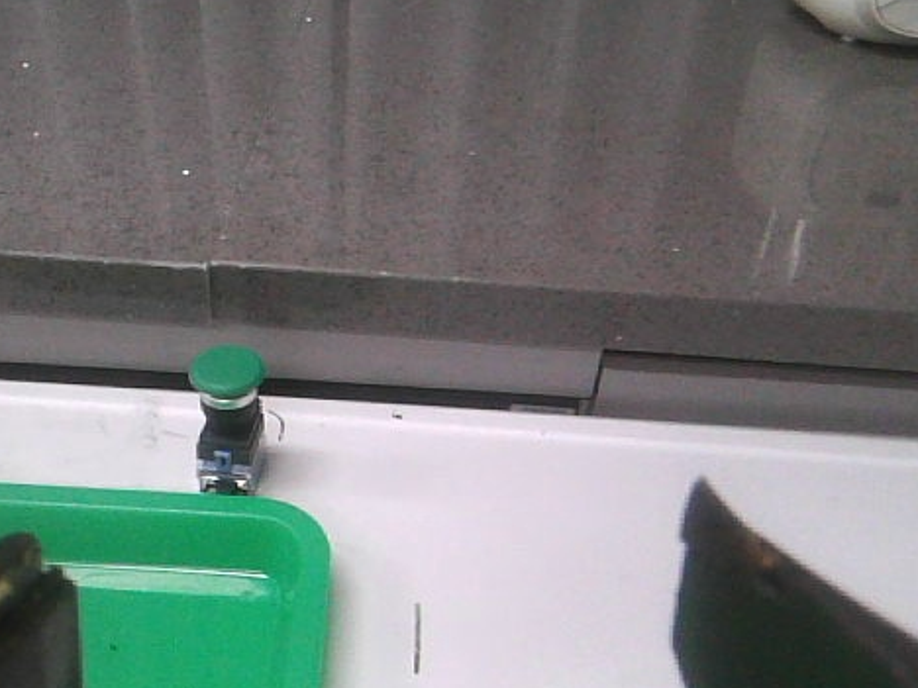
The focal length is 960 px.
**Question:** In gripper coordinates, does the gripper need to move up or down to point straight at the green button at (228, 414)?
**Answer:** Down

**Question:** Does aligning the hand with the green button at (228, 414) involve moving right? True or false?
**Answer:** False

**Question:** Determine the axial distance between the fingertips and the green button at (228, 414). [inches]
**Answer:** 13 in

